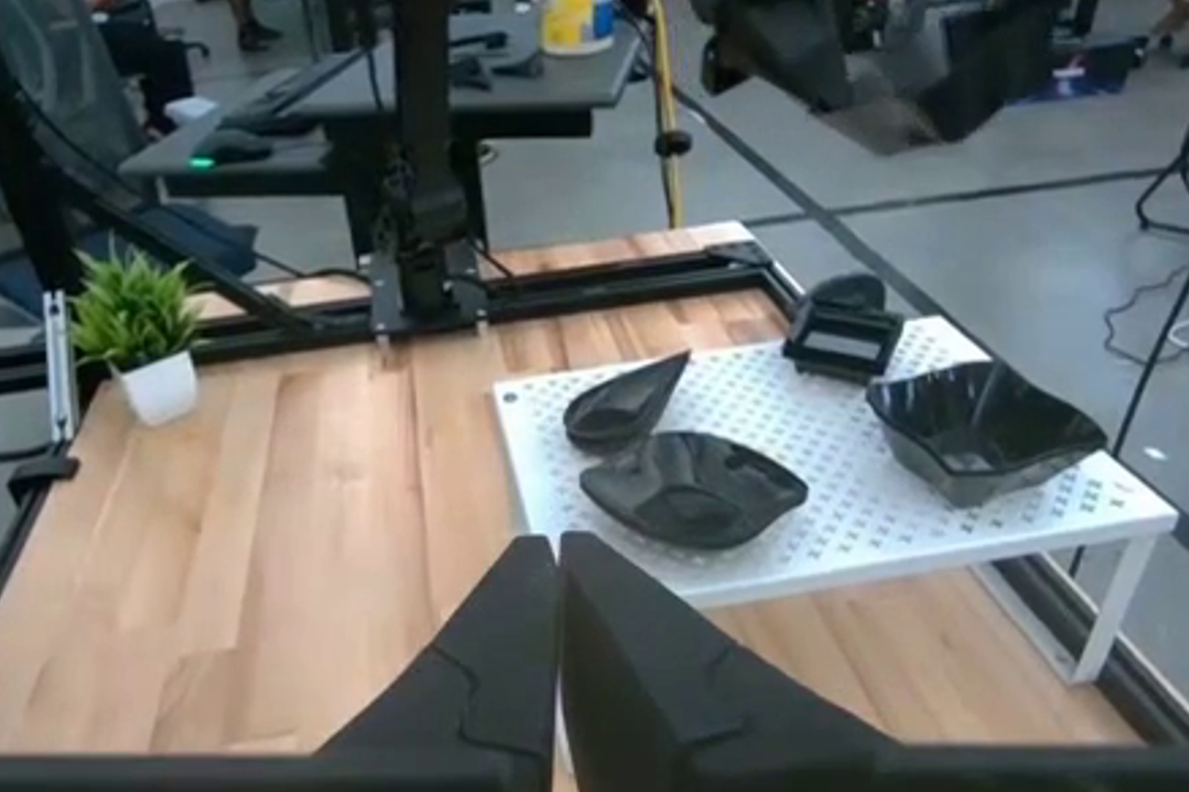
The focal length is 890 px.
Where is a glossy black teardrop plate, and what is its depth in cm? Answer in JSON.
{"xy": [689, 485], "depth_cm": 44.6}
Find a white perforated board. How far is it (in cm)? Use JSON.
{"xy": [877, 532], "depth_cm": 44.6}
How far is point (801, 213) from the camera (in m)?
3.11
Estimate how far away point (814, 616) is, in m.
0.57
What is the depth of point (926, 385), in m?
0.48
